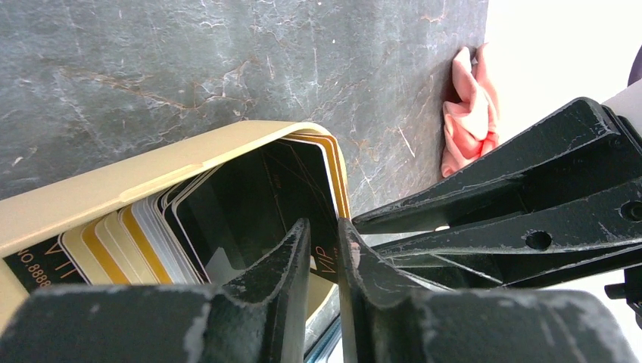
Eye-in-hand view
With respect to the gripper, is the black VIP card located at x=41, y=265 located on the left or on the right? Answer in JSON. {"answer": "left"}
